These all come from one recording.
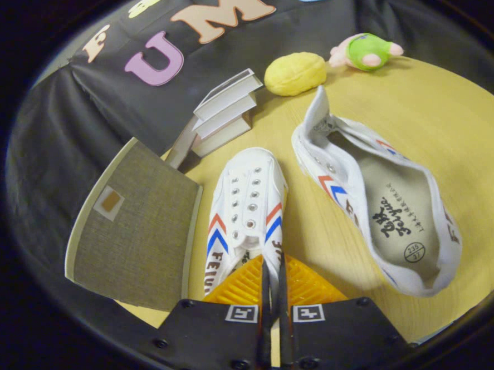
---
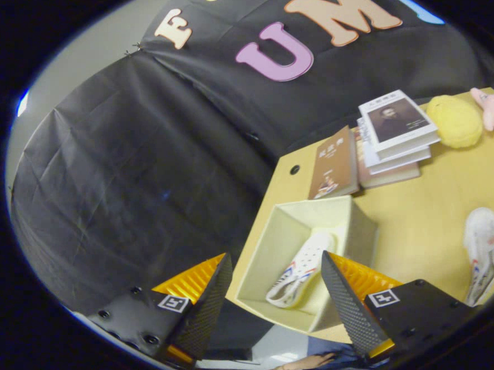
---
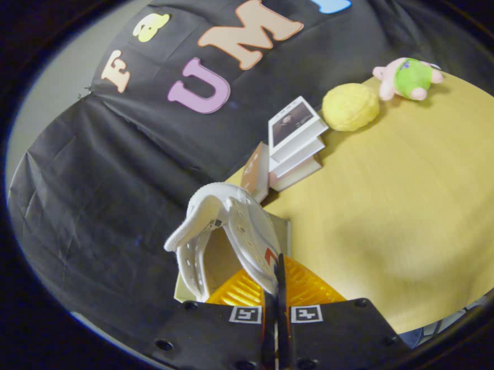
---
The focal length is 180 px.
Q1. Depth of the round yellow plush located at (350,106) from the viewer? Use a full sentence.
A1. In this image, the depth of the round yellow plush located at (350,106) is roughly 350 mm.

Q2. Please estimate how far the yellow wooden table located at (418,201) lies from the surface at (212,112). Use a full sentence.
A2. The yellow wooden table located at (418,201) and the surface at (212,112) are 976 mm apart.

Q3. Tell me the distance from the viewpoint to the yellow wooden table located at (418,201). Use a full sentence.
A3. Seen from the camera, the yellow wooden table located at (418,201) lies at a depth of 196 mm.

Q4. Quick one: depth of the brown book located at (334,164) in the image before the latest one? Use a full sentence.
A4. The distance from the camera to the brown book located at (334,164) in the image before the latest one is 506 mm.

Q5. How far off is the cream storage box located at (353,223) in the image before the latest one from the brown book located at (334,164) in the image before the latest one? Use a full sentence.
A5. Going straight from the brown book located at (334,164) in the image before the latest one to the cream storage box located at (353,223) in the image before the latest one covers 310 mm.

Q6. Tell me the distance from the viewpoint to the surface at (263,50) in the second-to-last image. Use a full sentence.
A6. As far as I can tell, the surface at (263,50) in the second-to-last image is 600 mm from the camera.

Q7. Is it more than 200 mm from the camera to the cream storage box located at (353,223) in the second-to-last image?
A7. yes

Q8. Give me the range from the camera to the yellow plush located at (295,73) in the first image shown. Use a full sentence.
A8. The distance from the camera to the yellow plush located at (295,73) in the first image shown comes out to 323 mm.

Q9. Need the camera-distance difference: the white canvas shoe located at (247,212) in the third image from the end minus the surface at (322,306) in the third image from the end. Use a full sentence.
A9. Behind the surface at (322,306) in the third image from the end, at a greater camera distance, sits the white canvas shoe located at (247,212) in the third image from the end, by 104 mm.

